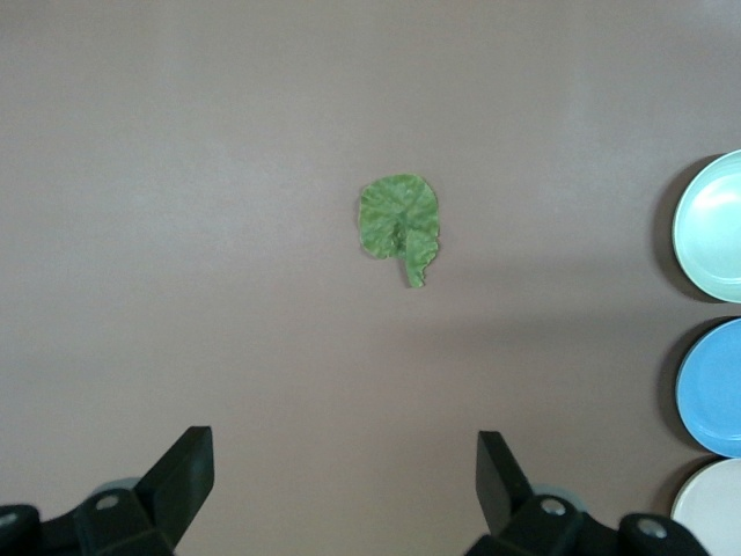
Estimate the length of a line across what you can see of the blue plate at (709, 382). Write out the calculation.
Actual size ≈ 16.2 cm
Edges: (708, 333), (708, 448)
Size in the image = 448 - 333 = 115 px
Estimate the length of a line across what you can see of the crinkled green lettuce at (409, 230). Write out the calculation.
Actual size ≈ 10.1 cm
Edges: (360, 230), (438, 230)
Size in the image = 438 - 360 = 78 px
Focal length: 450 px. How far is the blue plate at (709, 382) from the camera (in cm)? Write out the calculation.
Depth = focal length × actual size / size in the image = 450 × 16.2 / 115 = 63.4 cm
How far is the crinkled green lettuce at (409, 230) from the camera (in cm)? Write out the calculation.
Depth = focal length × actual size / size in the image = 450 × 10.1 / 78 = 58.3 cm
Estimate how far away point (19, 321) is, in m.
0.600
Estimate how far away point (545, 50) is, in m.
0.568
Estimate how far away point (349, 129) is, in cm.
57.7
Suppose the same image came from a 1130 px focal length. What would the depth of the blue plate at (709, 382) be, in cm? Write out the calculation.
Depth = focal length × actual size / size in the image = 1130 × 16.2 / 115 = 159.2 cm
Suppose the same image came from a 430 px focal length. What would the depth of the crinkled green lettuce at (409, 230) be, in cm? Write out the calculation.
Depth = focal length × actual size / size in the image = 430 × 10.1 / 78 = 55.7 cm
